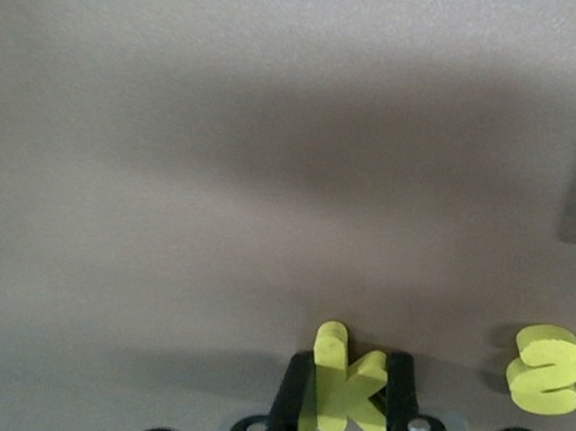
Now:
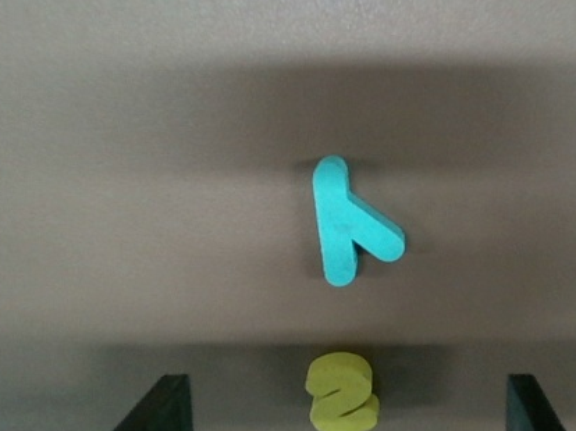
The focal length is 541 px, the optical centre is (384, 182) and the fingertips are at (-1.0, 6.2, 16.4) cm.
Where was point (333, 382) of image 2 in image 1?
[550, 355]
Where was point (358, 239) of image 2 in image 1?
out of view
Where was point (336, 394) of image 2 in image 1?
[548, 368]
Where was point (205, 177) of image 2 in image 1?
[496, 104]
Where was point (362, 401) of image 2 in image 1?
[571, 381]
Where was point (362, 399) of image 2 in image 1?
[572, 380]
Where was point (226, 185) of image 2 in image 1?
[513, 119]
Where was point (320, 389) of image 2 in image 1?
[534, 360]
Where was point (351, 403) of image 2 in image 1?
[559, 381]
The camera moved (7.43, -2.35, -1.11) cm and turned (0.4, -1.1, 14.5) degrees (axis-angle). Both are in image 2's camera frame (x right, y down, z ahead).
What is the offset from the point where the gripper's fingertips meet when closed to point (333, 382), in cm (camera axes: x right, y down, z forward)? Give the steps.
Same point in image 1: (550, 355)
Lens distortion: small
Corrected for the turn = (550, 355) rotated by (-0.4, 1.1, -14.5) degrees = (601, 311)
Shift in x = 601 − 333 = 268 px
Pixels from centre = 601 − 384 = 217 px
Depth = (focal length × move right − pixels from centre × move ahead) / shift = (541 × 7.43 − 217 × (-1.11)) / 268 = (4019.63 − (-240.87)) / 268 = 4260.5 / 268 = 15.9 cm
Right of the camera = (x − centre x) × depth / focal length = (333 − 384) × 15.9 / 541 = -1.5 cm
Down from the camera = (y − centre y) × depth / focal length = (382 − 182) × 15.9 / 541 = 5.9 cm
From the fingertips = (right, down, depth) − fingertips = (-1.5, 5.9, 15.9) − (-1.0, 6.2, 16.4) = (-0.5, -0.3, -0.5) cm
Between the fingers? yes
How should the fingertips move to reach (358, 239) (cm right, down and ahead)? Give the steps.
Same point in image 1: out of view, so can't triangulate
Depth ≈ 14.5 cm
Right of the camera = (x − centre x) × depth / focal length = (358 − 384) × 14.5 / 541 = -0.7 cm
Down from the camera = (y − centre y) × depth / focal length = (239 − 182) × 14.5 / 541 = 1.5 cm
From the fingertips = (right, down, depth) − fingertips = (-0.7, 1.5, 14.5) − (-1.0, 6.2, 16.4) = (0.3, -4.7, -1.9) cm
Between the fingers? no
